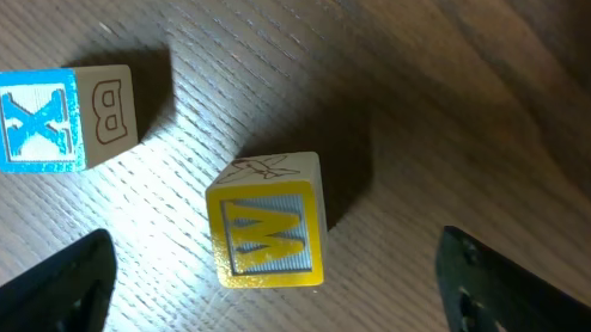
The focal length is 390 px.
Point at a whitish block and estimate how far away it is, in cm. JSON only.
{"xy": [60, 110], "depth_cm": 10.8}
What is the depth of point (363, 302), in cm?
13.5
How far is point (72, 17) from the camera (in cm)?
13.5
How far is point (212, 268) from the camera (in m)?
0.142
